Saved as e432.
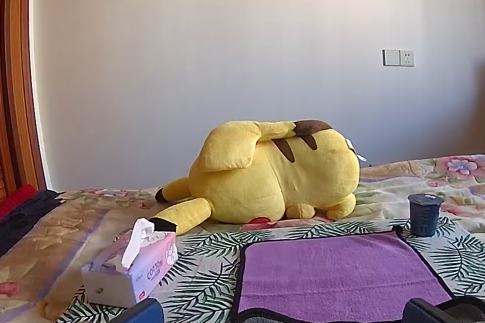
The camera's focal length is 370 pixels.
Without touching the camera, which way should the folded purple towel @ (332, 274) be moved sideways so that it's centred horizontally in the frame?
left

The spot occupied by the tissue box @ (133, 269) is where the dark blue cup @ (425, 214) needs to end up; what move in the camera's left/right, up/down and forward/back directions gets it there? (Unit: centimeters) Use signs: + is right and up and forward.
-45.2, -7.3, -18.0

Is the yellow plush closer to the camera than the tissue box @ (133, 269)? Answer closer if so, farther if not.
farther

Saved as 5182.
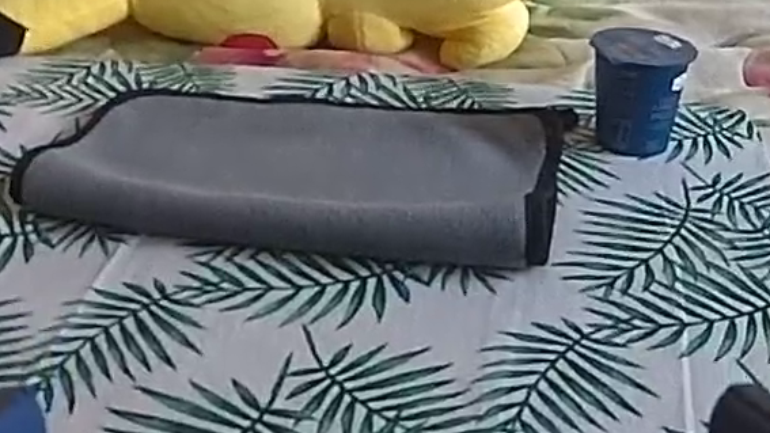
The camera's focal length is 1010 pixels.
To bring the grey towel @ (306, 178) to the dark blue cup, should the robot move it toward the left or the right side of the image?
right

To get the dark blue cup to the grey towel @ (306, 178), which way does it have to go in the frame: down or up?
down

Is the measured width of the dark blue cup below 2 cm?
No

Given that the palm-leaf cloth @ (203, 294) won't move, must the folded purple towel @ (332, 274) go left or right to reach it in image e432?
left

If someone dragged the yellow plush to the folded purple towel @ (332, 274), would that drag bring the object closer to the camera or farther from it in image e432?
closer

